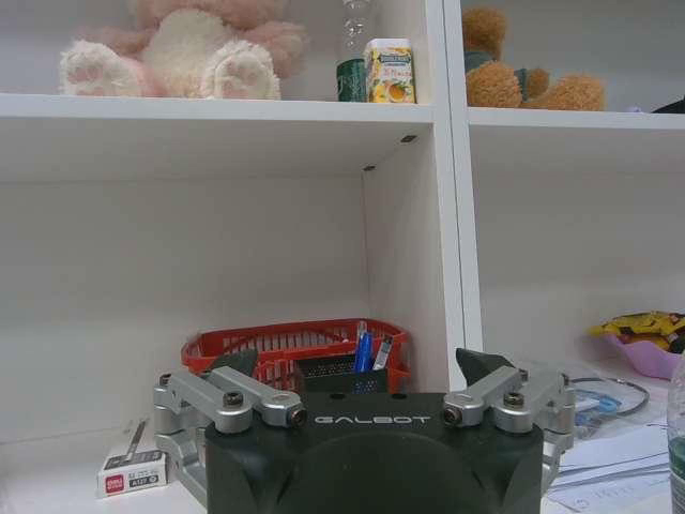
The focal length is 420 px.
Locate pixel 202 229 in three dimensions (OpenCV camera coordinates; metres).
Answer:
(-0.185, -0.042, 0.574)

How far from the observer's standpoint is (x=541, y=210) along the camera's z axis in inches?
27.67

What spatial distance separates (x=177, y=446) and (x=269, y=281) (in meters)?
0.439

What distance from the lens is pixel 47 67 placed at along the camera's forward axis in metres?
0.529

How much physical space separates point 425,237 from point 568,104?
0.248m

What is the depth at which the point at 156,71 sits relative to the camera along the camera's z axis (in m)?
0.436

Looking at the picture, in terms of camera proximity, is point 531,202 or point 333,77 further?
point 531,202

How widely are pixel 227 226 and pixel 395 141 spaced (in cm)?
26.3

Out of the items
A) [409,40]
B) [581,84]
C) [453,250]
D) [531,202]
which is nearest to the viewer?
[453,250]

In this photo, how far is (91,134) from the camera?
36.6cm

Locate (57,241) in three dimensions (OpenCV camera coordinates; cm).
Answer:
(-35.9, -2.4, 53.2)

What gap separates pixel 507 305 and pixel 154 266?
54.3 centimetres

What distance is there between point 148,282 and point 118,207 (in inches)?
4.18

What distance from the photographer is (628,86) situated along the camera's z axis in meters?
0.752

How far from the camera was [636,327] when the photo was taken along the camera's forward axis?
24.78 inches

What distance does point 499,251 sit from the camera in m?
0.684

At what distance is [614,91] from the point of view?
745 mm

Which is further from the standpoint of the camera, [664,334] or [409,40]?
[664,334]

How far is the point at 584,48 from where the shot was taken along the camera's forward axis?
2.398 ft

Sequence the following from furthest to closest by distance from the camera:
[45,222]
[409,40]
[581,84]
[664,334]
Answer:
[664,334]
[45,222]
[581,84]
[409,40]

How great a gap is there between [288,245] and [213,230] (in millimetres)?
105

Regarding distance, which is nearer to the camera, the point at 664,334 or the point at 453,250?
the point at 453,250

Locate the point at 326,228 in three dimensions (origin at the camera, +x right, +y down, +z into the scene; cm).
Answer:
(-1.6, -4.6, 61.5)
